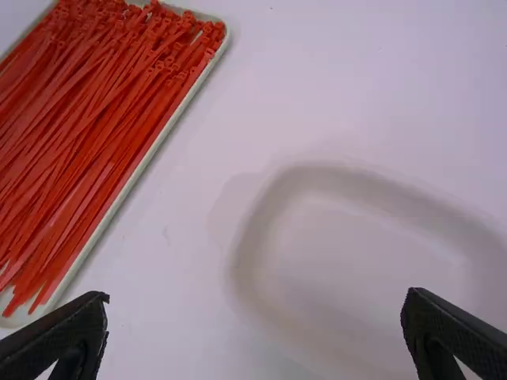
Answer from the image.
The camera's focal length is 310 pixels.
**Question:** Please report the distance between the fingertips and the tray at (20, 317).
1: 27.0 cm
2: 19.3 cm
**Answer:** 1

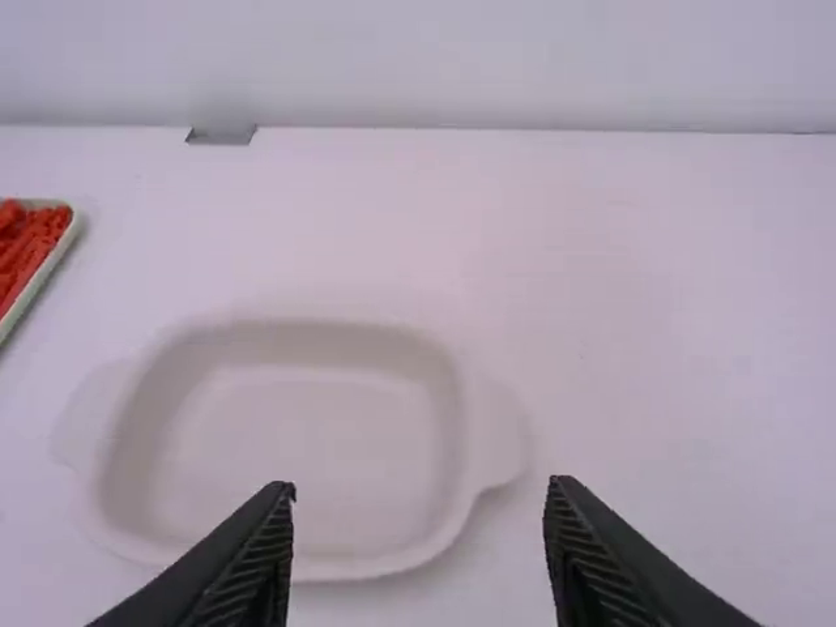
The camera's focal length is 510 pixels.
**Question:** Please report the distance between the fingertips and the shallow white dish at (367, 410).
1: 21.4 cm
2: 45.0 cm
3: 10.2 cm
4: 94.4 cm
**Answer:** 1

